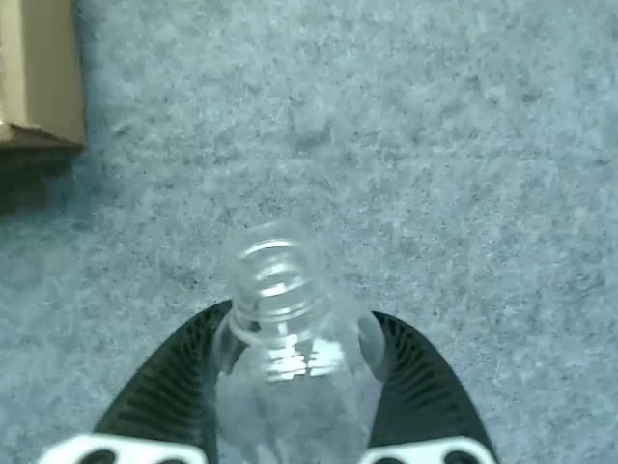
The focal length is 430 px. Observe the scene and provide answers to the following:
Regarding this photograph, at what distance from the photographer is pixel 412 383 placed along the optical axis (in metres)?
0.09

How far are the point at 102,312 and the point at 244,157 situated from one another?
0.240ft

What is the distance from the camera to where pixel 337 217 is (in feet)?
0.52

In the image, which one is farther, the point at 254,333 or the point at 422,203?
the point at 422,203

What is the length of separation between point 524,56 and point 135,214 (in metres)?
0.15

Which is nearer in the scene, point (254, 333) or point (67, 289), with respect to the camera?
point (254, 333)

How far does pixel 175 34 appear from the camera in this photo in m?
0.15

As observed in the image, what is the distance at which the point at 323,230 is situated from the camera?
157mm

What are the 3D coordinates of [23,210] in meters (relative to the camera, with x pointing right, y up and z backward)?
(-0.100, 0.008, -0.147)

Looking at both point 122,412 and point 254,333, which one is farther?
point 254,333

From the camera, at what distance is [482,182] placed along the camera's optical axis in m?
0.16

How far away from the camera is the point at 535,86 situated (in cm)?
16.1

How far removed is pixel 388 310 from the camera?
0.16 metres

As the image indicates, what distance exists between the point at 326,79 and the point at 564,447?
171 millimetres

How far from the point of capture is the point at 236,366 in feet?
0.35

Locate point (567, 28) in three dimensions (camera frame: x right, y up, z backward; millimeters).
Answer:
(91, 75, -161)

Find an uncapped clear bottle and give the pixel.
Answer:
(275, 290)

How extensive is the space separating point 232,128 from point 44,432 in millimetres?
126
